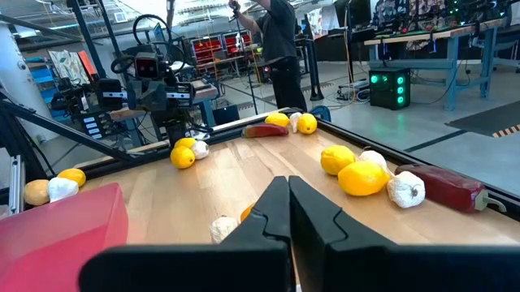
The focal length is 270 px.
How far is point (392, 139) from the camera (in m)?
2.549
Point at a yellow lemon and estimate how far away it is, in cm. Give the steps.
Pixel: (181, 155)
Edge pixels: (174, 149), (190, 165)
Span in pixels = sqrt((190 - 174)^2 + (165 - 149)^2) = 23 px
Real span: about 5.6 cm
Depth = focal length * real span / span in pixels = 270 * 5.6 / 23 = 65.7 cm
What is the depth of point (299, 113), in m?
0.727
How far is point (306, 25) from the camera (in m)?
3.956
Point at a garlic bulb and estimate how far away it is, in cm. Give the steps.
Pixel: (405, 186)
Edge pixels: (395, 201), (418, 178)
Span in pixels = sqrt((418 - 395)^2 + (201 - 178)^2) = 33 px
Real span: about 4.2 cm
Depth = focal length * real span / span in pixels = 270 * 4.2 / 33 = 34.4 cm
